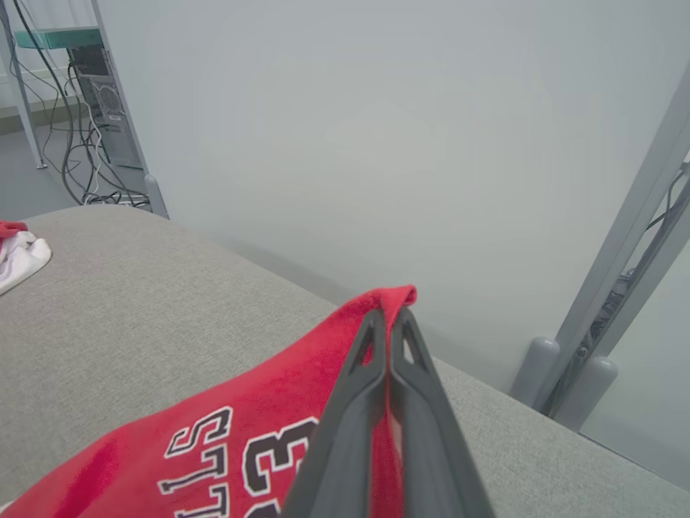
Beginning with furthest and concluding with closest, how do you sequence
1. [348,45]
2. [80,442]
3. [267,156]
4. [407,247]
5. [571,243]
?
[267,156]
[407,247]
[348,45]
[571,243]
[80,442]

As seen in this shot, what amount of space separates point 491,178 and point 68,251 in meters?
0.472

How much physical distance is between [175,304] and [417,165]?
1.025ft

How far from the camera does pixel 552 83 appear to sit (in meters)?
0.317

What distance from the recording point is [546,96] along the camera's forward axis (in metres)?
0.324

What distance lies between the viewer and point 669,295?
0.331m

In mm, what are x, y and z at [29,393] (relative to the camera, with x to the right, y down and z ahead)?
(-213, 91, 254)

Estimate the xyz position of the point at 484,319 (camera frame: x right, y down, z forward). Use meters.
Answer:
(0.197, 0.086, 0.487)

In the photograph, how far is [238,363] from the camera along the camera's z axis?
28.4cm

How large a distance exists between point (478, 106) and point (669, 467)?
0.515 metres

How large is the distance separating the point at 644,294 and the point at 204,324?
0.441 metres

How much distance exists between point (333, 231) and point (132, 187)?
3.532 ft

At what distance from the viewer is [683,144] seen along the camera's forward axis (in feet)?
0.906

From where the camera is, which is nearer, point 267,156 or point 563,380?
point 563,380

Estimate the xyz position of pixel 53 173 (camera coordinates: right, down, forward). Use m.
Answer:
(-1.153, -0.339, 1.499)

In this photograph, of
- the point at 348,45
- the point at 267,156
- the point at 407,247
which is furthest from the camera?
the point at 267,156

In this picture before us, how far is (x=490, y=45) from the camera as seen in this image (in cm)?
33.6

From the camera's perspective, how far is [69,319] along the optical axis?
31.5cm

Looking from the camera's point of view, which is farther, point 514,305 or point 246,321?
point 514,305

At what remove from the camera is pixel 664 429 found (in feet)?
1.282

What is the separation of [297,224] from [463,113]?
360 millimetres

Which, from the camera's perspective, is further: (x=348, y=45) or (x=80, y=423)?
(x=348, y=45)

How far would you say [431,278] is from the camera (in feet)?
1.684
